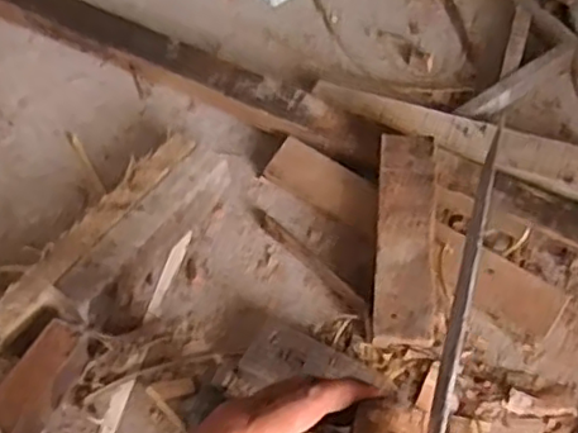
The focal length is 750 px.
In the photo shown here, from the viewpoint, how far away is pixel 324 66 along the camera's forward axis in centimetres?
104.6

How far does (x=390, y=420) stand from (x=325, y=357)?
382 mm

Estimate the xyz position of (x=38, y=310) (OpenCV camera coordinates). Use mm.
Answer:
(-270, 102, 790)

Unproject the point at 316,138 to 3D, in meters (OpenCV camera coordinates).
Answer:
(0.033, -0.095, 0.921)

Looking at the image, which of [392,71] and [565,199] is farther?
[392,71]

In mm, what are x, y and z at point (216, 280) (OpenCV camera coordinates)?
(-84, 75, 866)

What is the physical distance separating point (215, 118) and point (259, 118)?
7.6 centimetres

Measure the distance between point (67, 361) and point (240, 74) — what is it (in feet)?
1.363

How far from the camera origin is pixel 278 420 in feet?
1.202

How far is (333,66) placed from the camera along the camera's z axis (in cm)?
104.6

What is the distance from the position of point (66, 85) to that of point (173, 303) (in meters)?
0.370

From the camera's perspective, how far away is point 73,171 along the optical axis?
94.2 cm

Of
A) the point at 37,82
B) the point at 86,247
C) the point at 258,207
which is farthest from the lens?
the point at 37,82

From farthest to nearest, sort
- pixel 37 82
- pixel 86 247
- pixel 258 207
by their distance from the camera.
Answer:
pixel 37 82 > pixel 258 207 > pixel 86 247

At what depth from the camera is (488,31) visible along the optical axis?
105.8 centimetres

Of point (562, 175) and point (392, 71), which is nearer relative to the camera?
point (562, 175)

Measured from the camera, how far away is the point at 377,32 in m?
1.076

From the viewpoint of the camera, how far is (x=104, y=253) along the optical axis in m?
0.817

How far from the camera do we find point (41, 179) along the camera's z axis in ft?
3.083

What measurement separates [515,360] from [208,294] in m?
0.347

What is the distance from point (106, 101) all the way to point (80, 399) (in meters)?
0.412

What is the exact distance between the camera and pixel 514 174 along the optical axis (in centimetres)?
90.0

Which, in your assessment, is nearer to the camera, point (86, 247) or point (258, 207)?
point (86, 247)
